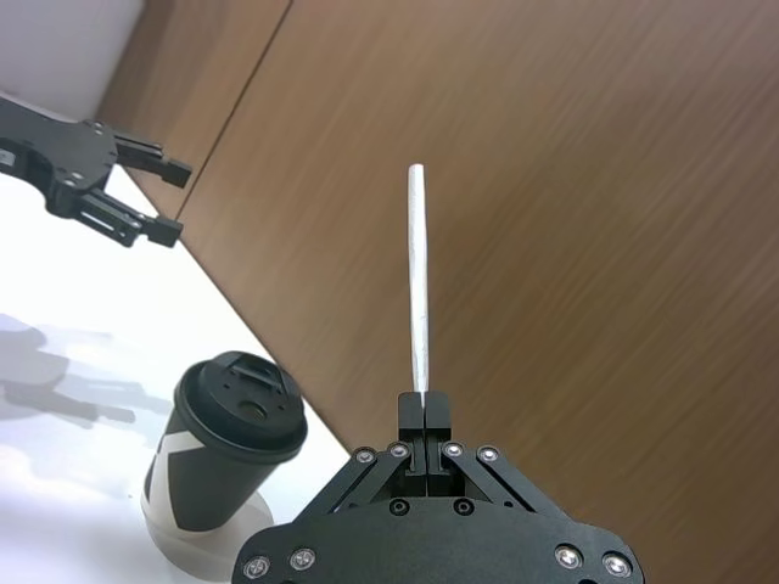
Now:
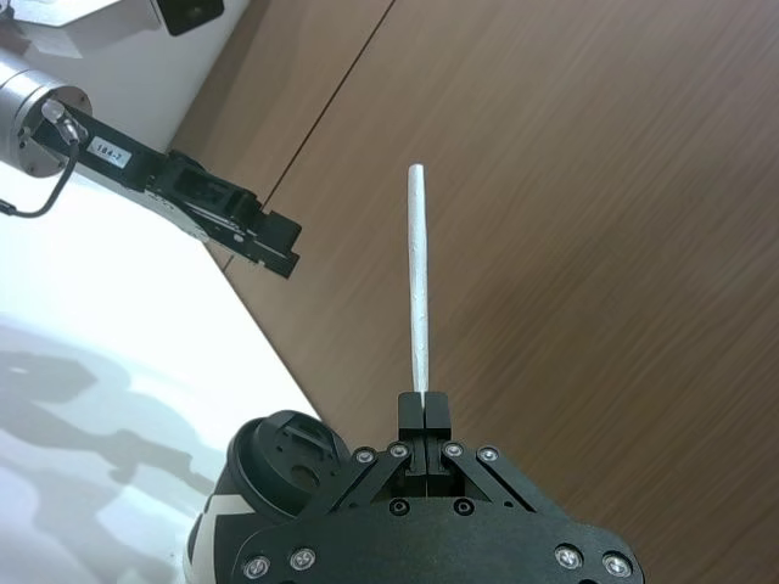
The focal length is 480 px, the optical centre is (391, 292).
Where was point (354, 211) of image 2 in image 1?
[300, 157]
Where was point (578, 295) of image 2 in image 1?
[518, 229]
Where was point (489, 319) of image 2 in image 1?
[435, 258]
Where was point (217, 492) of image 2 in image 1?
[168, 432]
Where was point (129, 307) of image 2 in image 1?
[70, 264]
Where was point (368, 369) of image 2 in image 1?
[321, 314]
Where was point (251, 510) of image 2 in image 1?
[201, 445]
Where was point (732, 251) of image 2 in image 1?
[657, 179]
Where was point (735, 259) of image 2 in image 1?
[660, 187]
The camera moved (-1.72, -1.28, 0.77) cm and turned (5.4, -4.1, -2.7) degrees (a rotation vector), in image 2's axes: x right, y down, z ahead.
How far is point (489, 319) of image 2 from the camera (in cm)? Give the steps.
Same point in image 1: (435, 258)
Lens distortion: small
Without the rotation = (435, 258) rotated by (-5.4, 4.1, 2.7) degrees = (470, 306)
Parallax in x = 470 - 489 = -19 px
Pixels from centre = 470 - 391 = 79 px
Depth = (focal length * move right - pixels from centre * move ahead) / parallax = (480 * (-1.72) - 79 * 0.77) / (-19) = (-825.6 - 60.83) / (-19) = -886.43 / (-19) = 46.7 cm
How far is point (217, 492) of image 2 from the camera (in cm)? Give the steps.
Same point in image 1: (168, 432)
Lens distortion: small
Without the rotation = (168, 432) rotated by (-5.4, 4.1, 2.7) degrees = (195, 467)
Parallax in y = 467 - 492 = -25 px
Pixels from centre = 467 - 292 = 175 px
Depth = (focal length * move down - pixels from centre * move ahead) / parallax = (480 * (-1.28) - 175 * 0.77) / (-25) = (-614.4 - 134.75) / (-25) = -749.15 / (-25) = 30.0 cm
